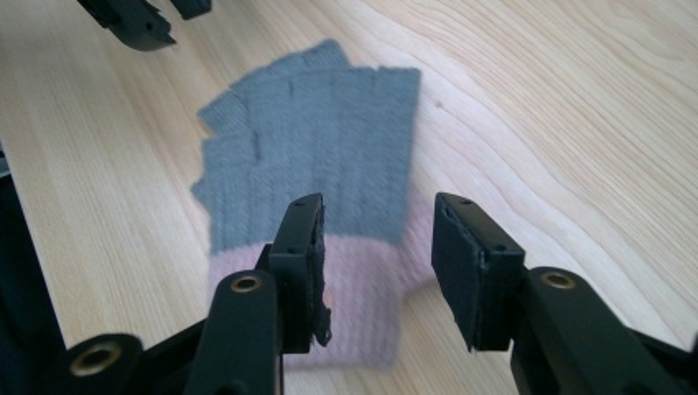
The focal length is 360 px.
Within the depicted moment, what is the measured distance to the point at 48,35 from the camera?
0.249 m

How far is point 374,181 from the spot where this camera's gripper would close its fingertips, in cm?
6.6

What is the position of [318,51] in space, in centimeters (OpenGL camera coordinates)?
(-1.8, 8.8, -21.7)

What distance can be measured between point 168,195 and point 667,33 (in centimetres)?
29.4

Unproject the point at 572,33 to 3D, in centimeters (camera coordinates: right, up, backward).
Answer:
(13.0, 9.5, -20.6)

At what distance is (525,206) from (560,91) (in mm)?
71

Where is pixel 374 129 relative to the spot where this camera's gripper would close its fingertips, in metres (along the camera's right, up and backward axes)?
(0.005, 0.042, -0.074)

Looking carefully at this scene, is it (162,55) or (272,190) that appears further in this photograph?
(162,55)

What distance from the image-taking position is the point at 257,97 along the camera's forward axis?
0.204 metres

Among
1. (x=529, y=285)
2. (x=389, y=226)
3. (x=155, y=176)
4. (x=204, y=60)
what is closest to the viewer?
(x=529, y=285)

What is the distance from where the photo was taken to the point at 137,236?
19.5 cm

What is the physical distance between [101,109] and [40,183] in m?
0.056

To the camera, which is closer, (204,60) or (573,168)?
(573,168)

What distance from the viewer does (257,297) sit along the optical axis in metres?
0.064

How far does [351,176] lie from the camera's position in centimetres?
17.9

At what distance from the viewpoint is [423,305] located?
169 mm

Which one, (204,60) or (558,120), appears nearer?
(558,120)

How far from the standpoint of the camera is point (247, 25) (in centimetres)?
23.2

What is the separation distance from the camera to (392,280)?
0.165 meters

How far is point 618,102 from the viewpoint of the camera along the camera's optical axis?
0.623 ft

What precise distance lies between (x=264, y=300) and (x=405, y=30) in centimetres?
20.3

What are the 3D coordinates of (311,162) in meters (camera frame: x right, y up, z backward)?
(-0.019, 0.018, -0.184)

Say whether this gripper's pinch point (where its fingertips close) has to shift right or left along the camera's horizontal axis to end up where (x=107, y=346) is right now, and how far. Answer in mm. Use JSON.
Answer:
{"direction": "left", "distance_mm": 47}

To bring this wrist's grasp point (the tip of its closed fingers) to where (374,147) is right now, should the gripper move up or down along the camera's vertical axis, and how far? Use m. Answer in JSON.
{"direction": "up", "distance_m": 0.032}

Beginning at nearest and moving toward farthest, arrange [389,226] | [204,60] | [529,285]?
[529,285] → [389,226] → [204,60]

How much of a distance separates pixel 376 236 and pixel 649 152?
0.479ft

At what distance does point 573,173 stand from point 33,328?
29.4cm
